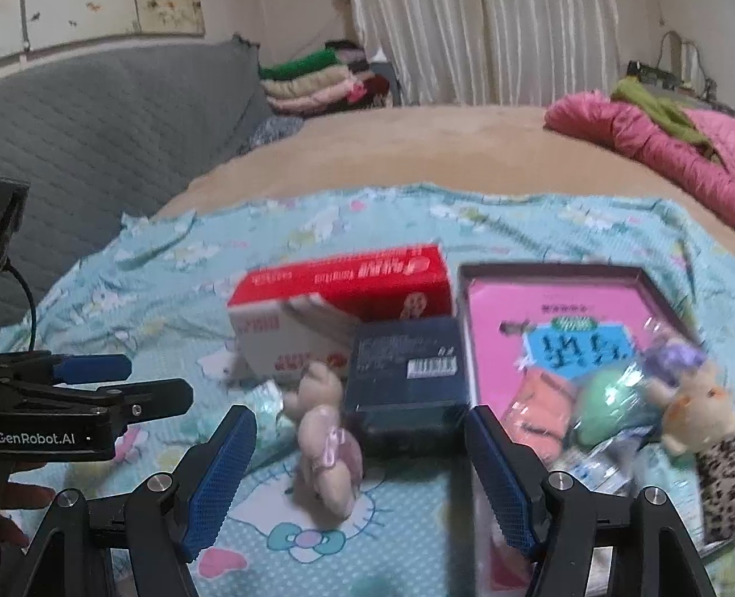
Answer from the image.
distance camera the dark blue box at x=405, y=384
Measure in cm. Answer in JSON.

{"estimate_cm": 20.4}

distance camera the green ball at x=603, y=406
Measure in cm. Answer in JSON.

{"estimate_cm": 18.4}

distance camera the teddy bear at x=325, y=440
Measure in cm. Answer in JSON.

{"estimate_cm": 19.2}

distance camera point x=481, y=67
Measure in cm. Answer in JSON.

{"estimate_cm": 223.1}

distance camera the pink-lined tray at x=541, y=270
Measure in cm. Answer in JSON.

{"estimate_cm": 34.0}

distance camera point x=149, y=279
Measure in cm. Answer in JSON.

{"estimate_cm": 50.1}

